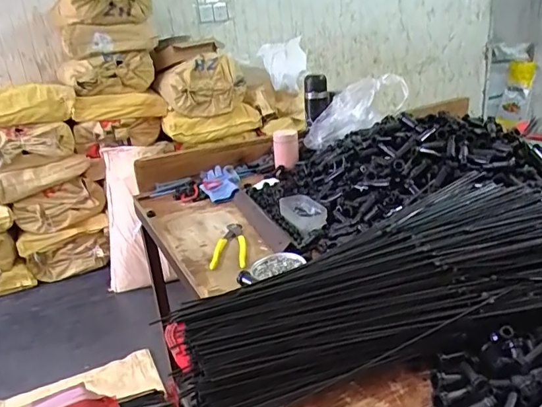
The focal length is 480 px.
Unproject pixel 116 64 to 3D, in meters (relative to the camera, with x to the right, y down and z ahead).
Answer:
(-0.709, -0.638, 2.187)

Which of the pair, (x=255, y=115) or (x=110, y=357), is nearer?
(x=110, y=357)

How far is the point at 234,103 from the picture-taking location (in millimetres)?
2204

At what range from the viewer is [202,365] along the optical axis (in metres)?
0.501

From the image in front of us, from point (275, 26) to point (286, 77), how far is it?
2.166 feet

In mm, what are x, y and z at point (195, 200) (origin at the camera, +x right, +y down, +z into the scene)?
(-175, -7, 1108)

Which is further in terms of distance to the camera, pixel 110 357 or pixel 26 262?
pixel 26 262

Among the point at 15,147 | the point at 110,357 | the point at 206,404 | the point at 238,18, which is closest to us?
the point at 206,404

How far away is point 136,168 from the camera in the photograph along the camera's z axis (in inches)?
46.55

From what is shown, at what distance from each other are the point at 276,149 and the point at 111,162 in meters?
1.104

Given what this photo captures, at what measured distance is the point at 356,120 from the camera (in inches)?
45.72

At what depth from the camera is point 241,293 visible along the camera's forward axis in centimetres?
55.4

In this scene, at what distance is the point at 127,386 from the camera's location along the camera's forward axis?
60.83 inches

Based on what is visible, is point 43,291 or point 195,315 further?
point 43,291

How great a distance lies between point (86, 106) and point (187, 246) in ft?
4.811

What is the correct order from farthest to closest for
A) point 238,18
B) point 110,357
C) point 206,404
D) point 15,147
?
point 238,18 → point 15,147 → point 110,357 → point 206,404

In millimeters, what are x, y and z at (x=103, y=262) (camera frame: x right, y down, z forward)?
(-821, 290, 2340)

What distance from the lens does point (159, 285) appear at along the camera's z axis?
1337 mm

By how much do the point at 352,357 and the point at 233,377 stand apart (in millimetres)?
129

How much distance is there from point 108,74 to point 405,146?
1.601 meters

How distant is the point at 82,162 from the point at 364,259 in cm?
183.8

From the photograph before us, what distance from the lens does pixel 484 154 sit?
0.877 metres

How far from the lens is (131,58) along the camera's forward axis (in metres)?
2.136
